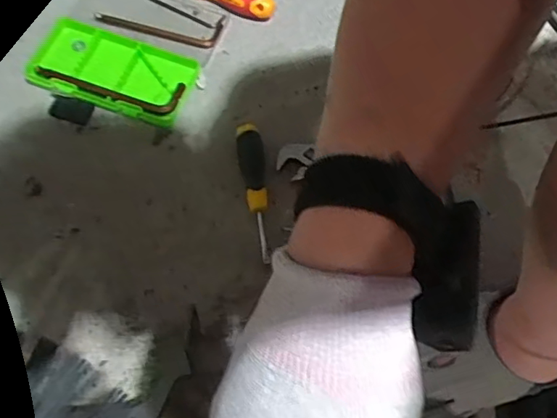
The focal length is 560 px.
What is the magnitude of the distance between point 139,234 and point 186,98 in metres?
0.173

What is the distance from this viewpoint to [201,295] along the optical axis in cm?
55.8

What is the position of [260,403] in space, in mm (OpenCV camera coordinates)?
(-7, 71, 207)

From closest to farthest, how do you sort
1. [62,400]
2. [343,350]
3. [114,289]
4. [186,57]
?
[343,350]
[62,400]
[114,289]
[186,57]

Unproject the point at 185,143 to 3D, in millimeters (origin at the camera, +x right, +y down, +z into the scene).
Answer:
(-107, -75, 643)

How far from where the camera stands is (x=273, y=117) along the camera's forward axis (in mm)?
652

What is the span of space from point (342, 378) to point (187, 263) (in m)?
0.394

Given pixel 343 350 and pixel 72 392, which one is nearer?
pixel 343 350

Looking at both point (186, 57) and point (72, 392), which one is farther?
point (186, 57)

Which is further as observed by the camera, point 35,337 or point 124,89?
point 124,89

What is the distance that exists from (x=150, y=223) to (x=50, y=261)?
0.107 meters

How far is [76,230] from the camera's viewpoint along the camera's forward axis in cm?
57.4

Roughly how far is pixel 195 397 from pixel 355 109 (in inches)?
14.24

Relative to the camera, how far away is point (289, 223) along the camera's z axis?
0.602 m

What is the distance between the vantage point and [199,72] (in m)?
0.680

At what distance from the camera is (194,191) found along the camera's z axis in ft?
2.044

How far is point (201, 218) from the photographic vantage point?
611 millimetres

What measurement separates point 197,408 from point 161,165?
26.6 centimetres

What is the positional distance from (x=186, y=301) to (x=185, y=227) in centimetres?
8.7

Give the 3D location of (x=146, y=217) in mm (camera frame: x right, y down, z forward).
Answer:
(-141, 9, 605)

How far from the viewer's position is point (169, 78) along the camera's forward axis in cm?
66.8

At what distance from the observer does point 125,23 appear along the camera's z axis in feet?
2.299

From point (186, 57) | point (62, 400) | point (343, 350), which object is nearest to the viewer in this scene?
point (343, 350)
